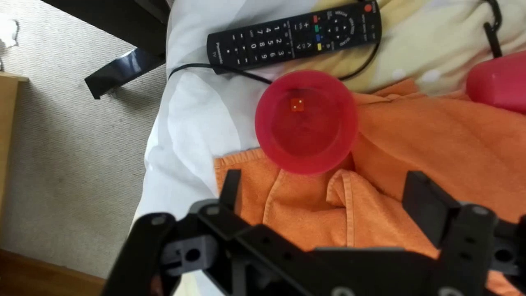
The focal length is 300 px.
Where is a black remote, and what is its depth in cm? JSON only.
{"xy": [258, 45], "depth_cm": 37.3}
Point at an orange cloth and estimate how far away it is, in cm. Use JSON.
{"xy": [455, 139], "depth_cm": 32.5}
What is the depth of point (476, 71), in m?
0.36
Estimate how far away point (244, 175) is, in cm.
40.5
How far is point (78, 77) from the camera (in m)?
1.09
